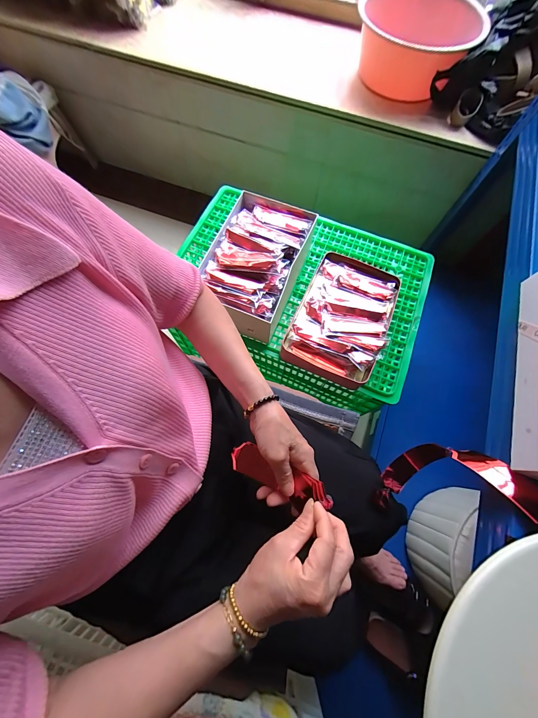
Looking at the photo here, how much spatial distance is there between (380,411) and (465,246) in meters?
0.668

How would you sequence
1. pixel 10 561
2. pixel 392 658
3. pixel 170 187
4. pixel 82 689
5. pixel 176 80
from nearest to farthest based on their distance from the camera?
pixel 10 561
pixel 82 689
pixel 392 658
pixel 176 80
pixel 170 187

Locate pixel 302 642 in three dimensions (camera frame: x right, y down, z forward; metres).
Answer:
(0.049, 0.411, 0.405)

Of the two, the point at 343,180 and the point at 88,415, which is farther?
the point at 343,180

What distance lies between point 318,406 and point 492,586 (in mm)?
310

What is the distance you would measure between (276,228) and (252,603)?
66.9cm

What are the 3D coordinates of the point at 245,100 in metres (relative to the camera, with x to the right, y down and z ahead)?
(-0.080, -0.874, 0.927)

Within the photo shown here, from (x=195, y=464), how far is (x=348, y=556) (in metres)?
0.178

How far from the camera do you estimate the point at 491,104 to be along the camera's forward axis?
30.42 inches

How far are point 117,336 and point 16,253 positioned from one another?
84 millimetres

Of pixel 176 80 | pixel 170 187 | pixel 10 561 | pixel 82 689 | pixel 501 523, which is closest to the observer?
pixel 10 561

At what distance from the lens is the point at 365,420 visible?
973 mm

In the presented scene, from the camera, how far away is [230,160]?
3.887 feet

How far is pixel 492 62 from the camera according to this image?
0.695 metres

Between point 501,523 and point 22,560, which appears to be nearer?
point 22,560

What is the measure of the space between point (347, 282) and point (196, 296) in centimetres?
42.8

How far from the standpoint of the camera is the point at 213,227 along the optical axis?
2.585 ft

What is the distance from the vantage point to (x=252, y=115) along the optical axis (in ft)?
3.193

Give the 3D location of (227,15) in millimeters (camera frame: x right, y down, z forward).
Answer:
(-168, -1403, 1119)

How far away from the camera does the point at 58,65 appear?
118.8 centimetres

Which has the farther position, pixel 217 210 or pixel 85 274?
pixel 217 210

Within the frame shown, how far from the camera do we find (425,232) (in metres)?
1.222

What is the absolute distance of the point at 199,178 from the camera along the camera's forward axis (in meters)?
1.318
